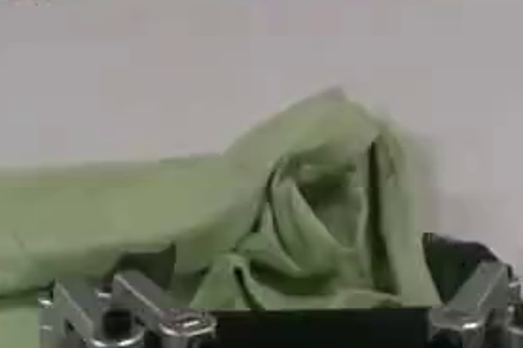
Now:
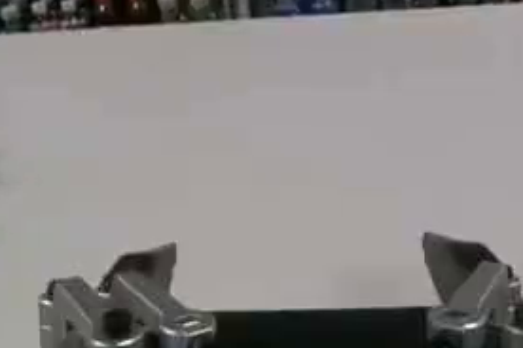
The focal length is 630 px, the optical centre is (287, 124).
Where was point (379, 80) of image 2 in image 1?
[329, 41]
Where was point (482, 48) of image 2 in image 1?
[428, 11]
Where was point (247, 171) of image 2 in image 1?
[199, 124]
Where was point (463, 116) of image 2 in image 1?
[405, 73]
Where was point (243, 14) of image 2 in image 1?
out of view
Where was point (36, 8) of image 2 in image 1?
out of view
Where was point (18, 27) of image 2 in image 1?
out of view
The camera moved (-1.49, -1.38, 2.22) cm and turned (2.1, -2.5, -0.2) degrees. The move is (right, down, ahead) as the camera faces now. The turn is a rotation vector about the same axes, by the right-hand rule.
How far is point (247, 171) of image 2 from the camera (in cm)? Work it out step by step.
Same point in image 1: (199, 124)
Lens distortion: small
Corrected for the turn = (199, 124) rotated by (-2.1, 2.5, 0.2) degrees = (227, 147)
Shift in y = 147 - 171 = -24 px
Pixels from centre = 147 - 124 = 23 px
Depth = (focal length * move down - pixels from centre * move ahead) / shift = (630 * (-1.38) - 23 * 2.22) / (-24) = (-869.4 - 51.06) / (-24) = -920.46 / (-24) = 38.4 cm
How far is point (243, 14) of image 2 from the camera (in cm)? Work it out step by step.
Same point in image 1: out of view, so can't triangulate
Estimated depth ≈ 125.8 cm
